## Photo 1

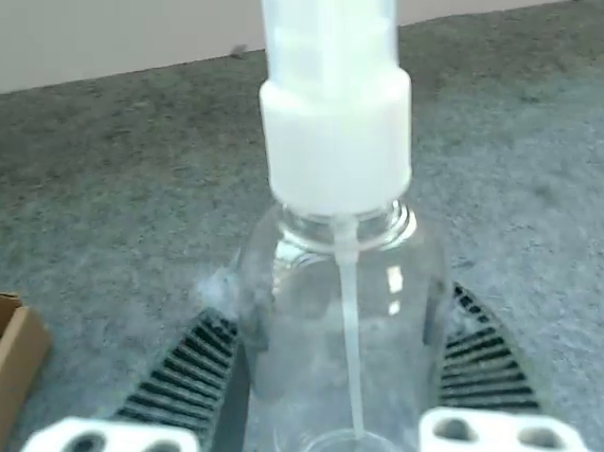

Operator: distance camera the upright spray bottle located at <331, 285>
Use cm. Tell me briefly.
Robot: About 7.8 cm from the camera.
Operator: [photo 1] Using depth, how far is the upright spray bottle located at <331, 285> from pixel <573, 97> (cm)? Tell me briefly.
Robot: Around 42.8 cm, point to point.
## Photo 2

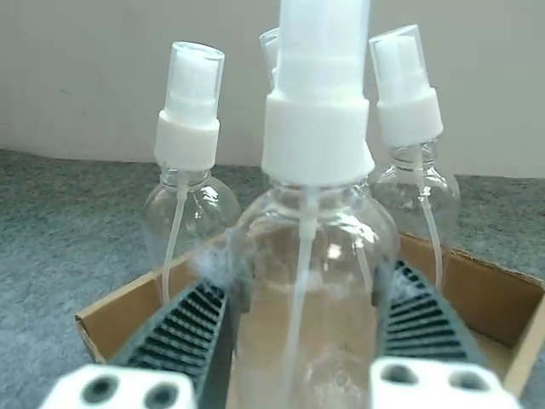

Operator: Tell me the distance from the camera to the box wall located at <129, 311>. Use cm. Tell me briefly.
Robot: About 18.2 cm.
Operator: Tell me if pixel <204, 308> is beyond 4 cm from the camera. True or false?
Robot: True.
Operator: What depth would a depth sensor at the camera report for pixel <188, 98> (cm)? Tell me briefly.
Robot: 12.9 cm from the camera.
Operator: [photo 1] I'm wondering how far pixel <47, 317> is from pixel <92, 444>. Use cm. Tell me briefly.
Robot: Around 20.5 cm.
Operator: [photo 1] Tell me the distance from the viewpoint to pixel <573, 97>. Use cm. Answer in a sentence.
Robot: That's 41.7 cm.
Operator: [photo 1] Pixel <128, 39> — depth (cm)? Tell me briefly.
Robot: 35.2 cm.
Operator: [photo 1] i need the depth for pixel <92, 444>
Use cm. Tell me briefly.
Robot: About 7.6 cm from the camera.
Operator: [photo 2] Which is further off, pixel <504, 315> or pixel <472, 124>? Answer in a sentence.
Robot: Pixel <472, 124> is further away.
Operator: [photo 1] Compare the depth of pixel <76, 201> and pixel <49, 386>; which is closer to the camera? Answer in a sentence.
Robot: Pixel <49, 386> is in front.
